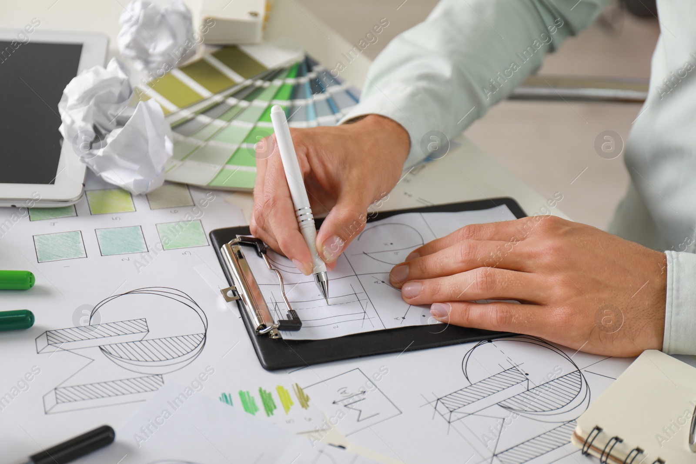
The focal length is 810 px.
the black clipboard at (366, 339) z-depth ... 49.7 centimetres
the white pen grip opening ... 1.0 centimetres
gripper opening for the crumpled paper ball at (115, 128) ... 6.8 centimetres
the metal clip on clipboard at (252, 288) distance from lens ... 51.1 centimetres
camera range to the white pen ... 53.0 centimetres
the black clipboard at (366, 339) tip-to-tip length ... 18.5 centimetres
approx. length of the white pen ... 13.4 centimetres
